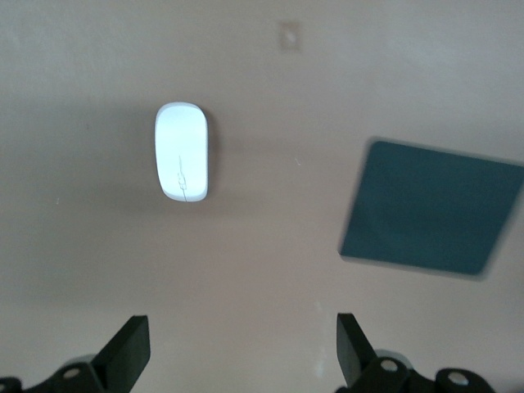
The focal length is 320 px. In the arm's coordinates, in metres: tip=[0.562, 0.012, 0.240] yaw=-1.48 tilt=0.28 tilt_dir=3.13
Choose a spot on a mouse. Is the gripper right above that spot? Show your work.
Mouse: pixel (181, 124)
Going straight down, the gripper lands at: (260, 179)
Gap right in the image ≈ -0.087 m
Gap up in the image ≈ 0.070 m
Image right, in the arm's axes = (cos(yaw), sin(yaw)) = (cos(-1.48), sin(-1.48)) = (0.091, -0.996)
Image up, in the arm's axes = (-sin(yaw), cos(yaw)) = (0.996, 0.091)
Move = gap right × image right + gap up × image up = -0.087 × (0.091, -0.996) + 0.070 × (0.996, 0.091) = (0.062, 0.093) m
New position = tip + move = (0.562, 0.012) + (0.062, 0.093) = (0.624, 0.105) m
Distance to move = √(0.062² + 0.093²) = 0.112 m
Lined up (within 0.02 m)? 0.112 ≥ 0.02, so no
